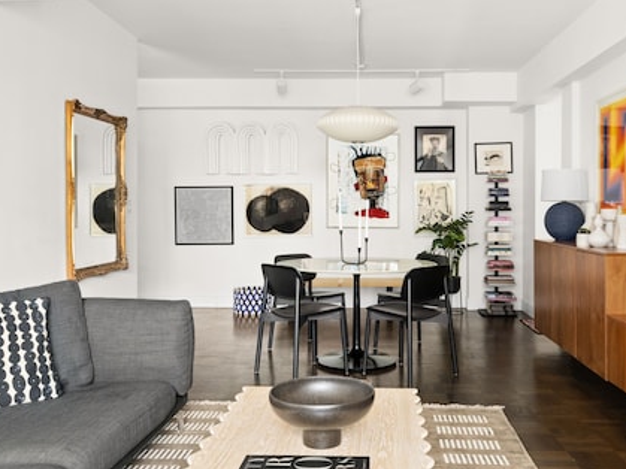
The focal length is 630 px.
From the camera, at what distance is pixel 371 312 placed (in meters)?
4.67

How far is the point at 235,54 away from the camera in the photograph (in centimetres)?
644

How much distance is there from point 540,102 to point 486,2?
2.24 metres

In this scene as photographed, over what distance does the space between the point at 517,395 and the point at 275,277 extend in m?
1.86

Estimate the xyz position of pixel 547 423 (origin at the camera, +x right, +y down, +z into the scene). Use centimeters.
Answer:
(135, 109, 354)

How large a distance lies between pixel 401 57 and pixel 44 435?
5064mm

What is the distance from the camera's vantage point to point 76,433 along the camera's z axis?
2.38 metres

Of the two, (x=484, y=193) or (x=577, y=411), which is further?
(x=484, y=193)

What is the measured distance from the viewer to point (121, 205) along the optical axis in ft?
17.6

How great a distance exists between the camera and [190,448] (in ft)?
10.7

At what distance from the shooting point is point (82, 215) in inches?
185

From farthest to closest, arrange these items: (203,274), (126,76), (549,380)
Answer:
(203,274) → (126,76) → (549,380)

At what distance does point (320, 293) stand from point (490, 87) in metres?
3.22

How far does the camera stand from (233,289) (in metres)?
7.91

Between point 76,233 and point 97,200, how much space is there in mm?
441

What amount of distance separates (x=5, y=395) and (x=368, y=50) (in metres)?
4.56

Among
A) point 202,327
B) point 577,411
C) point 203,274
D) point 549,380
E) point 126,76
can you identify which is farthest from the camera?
point 203,274

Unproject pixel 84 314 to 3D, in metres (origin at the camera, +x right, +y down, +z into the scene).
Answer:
(-1.13, 0.40, 3.23)

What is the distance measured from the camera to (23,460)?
7.32 feet

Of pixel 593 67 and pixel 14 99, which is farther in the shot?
pixel 593 67

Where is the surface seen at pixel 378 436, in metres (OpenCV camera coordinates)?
(0.23, 0.69, 2.13)

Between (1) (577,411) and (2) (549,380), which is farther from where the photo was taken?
(2) (549,380)

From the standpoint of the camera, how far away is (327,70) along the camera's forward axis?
7.07m
